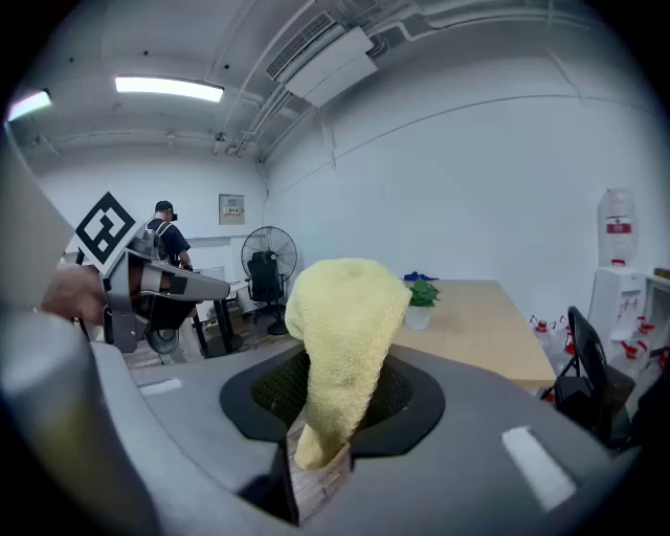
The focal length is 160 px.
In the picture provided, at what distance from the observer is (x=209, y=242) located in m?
2.314

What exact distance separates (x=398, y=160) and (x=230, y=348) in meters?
2.593

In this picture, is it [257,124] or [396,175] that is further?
[257,124]

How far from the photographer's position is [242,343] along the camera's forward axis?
161.2 centimetres

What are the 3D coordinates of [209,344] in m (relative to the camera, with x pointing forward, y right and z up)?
(1.543, -1.580, -1.042)

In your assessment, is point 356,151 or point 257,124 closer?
point 356,151

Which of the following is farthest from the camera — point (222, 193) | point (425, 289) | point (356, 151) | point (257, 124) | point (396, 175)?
point (222, 193)

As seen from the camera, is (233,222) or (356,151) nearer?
(356,151)

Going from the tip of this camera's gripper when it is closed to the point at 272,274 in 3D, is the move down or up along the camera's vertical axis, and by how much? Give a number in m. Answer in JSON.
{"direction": "down", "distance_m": 0.138}

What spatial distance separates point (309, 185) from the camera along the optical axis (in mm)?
2074

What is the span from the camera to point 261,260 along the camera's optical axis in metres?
2.263

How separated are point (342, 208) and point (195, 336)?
2.646m

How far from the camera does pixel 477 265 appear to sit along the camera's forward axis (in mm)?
917

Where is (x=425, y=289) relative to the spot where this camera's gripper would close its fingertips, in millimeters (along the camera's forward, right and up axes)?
(399, 321, -43)

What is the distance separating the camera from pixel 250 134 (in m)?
2.015

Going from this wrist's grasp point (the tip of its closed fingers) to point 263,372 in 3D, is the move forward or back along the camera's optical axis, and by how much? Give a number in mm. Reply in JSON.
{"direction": "back", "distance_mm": 48}

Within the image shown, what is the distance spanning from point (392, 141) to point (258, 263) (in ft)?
7.559

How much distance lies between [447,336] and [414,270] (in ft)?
3.082

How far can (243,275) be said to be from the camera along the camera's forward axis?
2760 millimetres

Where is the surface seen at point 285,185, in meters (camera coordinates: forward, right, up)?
(2.504, -0.867, 1.315)

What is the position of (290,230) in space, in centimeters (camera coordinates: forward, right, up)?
(251.3, -74.0, 51.4)

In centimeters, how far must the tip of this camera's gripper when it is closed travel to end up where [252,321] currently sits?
271.1

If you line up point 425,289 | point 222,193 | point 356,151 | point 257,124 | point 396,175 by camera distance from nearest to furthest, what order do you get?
point 425,289, point 396,175, point 356,151, point 257,124, point 222,193

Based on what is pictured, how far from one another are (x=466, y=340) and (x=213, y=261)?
3.227m

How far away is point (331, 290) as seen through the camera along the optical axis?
0.094m

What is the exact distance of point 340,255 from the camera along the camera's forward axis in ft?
5.978

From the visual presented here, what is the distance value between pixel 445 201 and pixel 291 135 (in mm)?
2643
